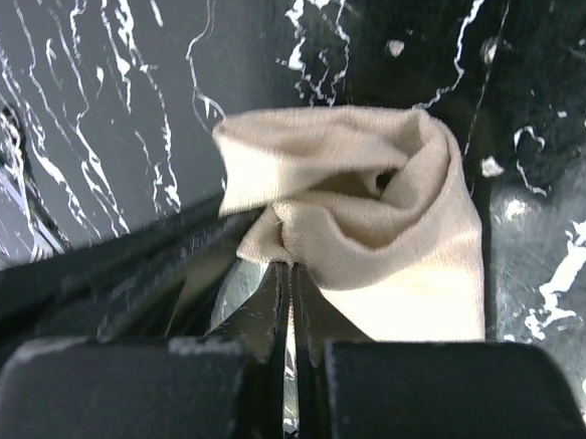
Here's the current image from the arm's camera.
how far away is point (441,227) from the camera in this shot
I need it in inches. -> I'd estimate 5.1 in.
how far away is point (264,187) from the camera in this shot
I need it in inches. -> I'd estimate 5.1 in.
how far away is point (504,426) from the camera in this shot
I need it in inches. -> I'd estimate 1.2 in.
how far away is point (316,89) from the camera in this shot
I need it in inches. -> I'd estimate 5.6 in.
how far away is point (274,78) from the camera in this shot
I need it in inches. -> I'd estimate 5.9 in.
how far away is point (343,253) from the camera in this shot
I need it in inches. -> I'd estimate 5.1 in.
